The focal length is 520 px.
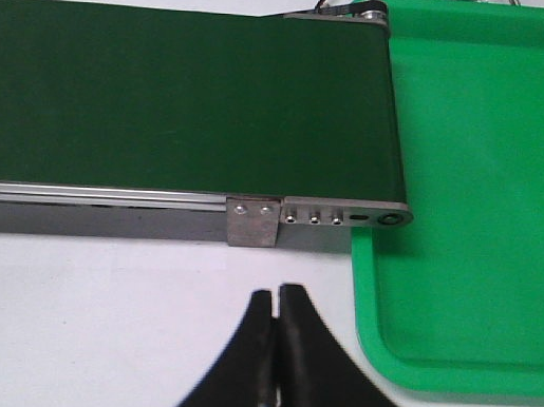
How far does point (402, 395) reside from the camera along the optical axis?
0.32 meters

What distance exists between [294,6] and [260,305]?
1.415 ft

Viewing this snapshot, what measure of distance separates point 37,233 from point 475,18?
1.293 ft

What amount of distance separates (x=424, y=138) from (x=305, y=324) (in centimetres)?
35.0

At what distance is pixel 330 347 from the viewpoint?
87 mm

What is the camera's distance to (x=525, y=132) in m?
0.43

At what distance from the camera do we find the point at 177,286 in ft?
1.14

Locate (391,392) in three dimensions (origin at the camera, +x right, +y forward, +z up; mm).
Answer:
(73, 325, -116)

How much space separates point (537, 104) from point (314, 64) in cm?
21.4

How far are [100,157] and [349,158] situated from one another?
0.15 m

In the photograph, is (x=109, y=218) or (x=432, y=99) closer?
(x=109, y=218)

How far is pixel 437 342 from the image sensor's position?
1.112 feet

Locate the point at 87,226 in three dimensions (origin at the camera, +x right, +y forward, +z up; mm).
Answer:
(-125, 355, -15)

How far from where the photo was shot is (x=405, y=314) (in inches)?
13.62

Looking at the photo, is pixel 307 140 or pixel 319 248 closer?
pixel 307 140

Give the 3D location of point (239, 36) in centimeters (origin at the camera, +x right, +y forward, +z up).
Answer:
(-2.3, 36.2, 11.8)

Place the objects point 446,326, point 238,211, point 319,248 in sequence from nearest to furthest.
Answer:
1. point 238,211
2. point 446,326
3. point 319,248

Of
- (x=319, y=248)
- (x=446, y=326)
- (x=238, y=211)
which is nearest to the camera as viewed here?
(x=238, y=211)

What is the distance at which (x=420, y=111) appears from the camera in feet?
1.41

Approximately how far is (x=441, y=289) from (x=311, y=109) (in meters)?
0.15

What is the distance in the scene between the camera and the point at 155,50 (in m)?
0.35

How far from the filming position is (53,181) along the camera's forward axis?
29.8 cm

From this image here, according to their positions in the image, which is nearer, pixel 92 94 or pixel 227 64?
pixel 92 94
